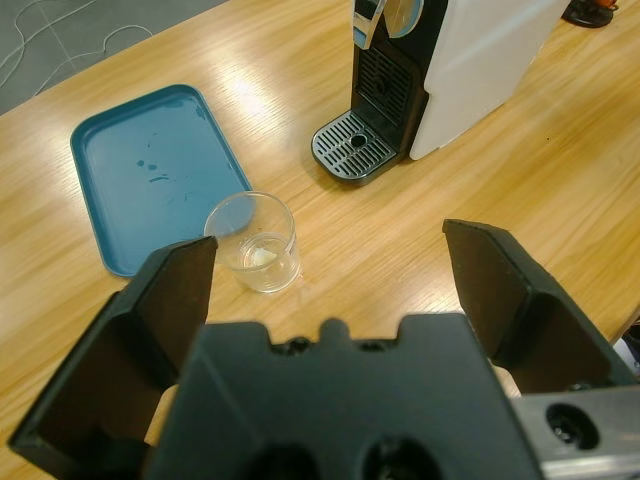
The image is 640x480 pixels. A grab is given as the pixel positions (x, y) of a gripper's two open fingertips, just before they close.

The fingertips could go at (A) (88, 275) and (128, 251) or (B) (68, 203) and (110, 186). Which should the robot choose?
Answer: B

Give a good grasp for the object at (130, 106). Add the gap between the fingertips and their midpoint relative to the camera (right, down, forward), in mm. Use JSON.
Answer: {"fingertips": [[126, 98], [131, 123]], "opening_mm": 47, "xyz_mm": [-259, -194, 386]}

